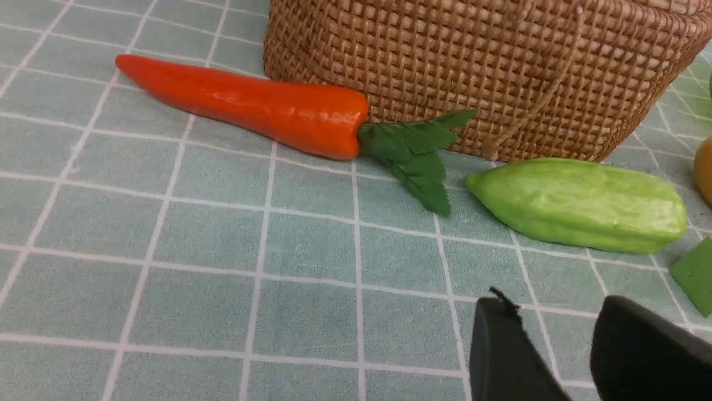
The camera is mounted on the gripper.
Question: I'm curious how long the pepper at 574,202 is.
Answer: about 121 millimeters

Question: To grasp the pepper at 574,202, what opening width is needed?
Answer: about 48 millimeters

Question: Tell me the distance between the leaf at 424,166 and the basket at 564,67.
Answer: about 88 millimeters

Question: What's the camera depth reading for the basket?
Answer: about 262 millimeters

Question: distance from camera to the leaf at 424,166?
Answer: about 283 millimeters

